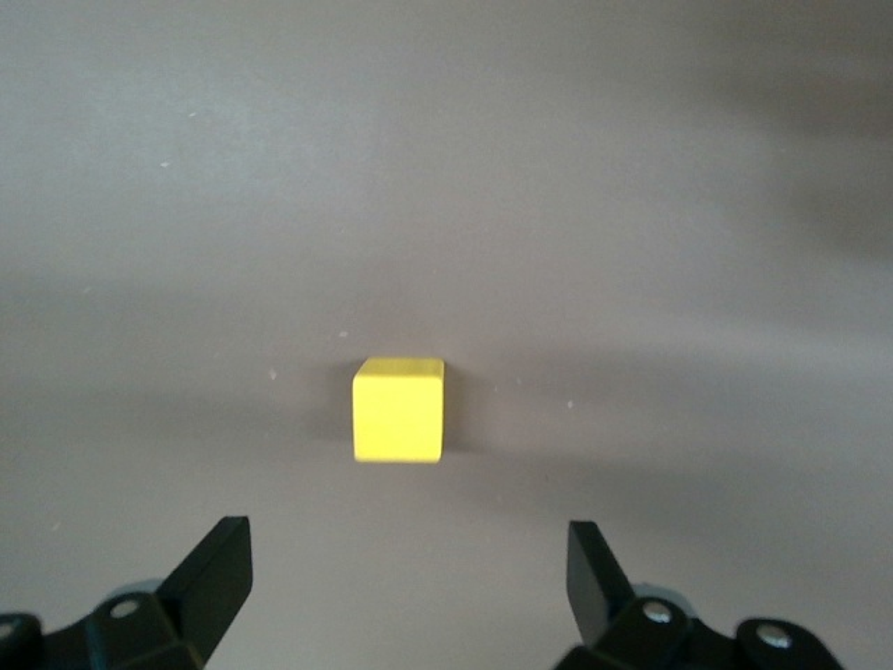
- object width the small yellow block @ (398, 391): 0.050 m
